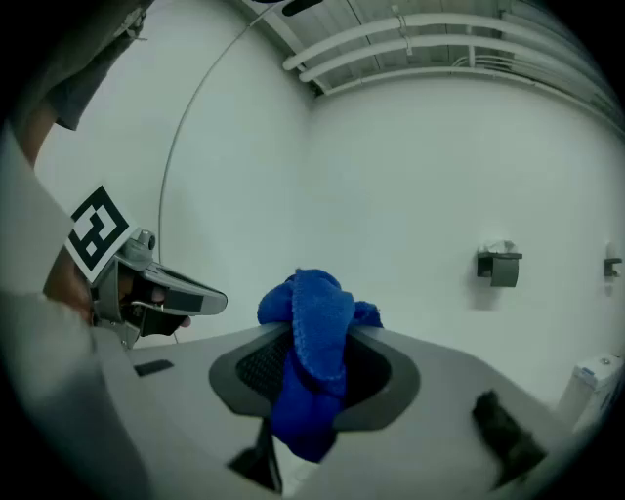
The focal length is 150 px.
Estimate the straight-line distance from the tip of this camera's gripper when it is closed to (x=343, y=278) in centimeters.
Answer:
65.9

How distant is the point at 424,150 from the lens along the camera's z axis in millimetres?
570

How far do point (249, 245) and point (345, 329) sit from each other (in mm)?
754

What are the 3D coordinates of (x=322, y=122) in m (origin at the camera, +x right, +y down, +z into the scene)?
(0.061, -0.979, 0.941)

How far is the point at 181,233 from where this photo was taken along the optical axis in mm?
463

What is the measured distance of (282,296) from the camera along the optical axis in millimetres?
103

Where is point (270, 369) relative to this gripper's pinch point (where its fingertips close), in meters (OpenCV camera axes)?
(-0.018, 0.017, -0.037)

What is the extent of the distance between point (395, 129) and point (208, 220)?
1090 mm

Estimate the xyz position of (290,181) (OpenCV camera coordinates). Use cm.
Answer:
(-16.0, -44.6, 91.9)

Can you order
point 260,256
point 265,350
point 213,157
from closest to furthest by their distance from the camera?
point 265,350 < point 213,157 < point 260,256

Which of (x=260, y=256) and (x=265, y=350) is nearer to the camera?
(x=265, y=350)

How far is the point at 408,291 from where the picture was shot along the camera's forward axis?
56.8 cm

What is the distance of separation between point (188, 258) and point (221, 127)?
0.601 metres

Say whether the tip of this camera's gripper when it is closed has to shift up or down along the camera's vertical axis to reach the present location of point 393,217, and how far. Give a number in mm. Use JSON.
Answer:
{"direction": "up", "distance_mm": 200}

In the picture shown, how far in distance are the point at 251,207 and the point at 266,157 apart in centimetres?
30.5

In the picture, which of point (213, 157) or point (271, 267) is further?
point (271, 267)

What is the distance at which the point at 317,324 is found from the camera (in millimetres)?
79

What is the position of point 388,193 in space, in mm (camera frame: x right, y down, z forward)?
(362, -271, 662)

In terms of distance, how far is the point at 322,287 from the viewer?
98 millimetres

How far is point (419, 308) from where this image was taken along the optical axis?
0.532 meters

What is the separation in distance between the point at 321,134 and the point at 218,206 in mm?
891

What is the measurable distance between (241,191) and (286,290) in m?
0.713

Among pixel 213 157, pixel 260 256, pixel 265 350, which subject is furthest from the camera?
pixel 260 256

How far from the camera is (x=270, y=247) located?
33.65 inches

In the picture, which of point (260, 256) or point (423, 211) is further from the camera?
point (260, 256)

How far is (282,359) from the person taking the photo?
8.0 cm

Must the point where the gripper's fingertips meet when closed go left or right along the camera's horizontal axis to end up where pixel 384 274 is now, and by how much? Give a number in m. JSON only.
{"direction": "right", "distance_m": 0.325}
